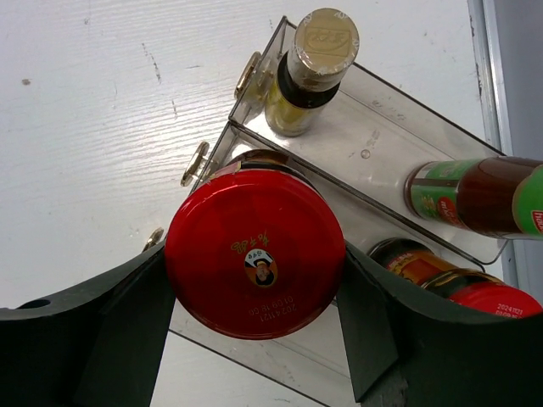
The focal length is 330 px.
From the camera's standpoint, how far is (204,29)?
281mm

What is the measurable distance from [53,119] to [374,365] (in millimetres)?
316

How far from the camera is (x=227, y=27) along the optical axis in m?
0.282

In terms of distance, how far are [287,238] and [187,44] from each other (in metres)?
0.237

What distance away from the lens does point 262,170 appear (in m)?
0.117

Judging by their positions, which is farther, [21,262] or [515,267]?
[515,267]

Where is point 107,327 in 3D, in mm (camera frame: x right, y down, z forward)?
(-41, 30, 82)

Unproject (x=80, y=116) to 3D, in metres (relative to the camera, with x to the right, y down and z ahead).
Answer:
(-0.166, -0.080, 0.286)

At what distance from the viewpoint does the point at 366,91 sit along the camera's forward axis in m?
0.291

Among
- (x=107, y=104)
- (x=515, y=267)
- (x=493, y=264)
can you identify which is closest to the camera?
(x=107, y=104)

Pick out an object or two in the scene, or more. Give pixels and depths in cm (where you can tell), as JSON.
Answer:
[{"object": "green label", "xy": [439, 170], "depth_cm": 24.9}, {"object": "red lid", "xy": [253, 253], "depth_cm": 11.9}, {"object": "slim yellow-capped bottle", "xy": [310, 69], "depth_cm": 13.9}, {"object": "clear stepped rack", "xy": [373, 153]}]

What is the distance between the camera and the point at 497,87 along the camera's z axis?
30.6 cm

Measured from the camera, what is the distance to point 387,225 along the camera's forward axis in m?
0.306

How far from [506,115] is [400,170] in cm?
12.2

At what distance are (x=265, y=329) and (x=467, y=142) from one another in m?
0.273

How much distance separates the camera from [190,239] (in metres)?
0.117

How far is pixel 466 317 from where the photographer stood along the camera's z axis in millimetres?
64

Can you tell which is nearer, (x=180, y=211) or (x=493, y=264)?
(x=180, y=211)
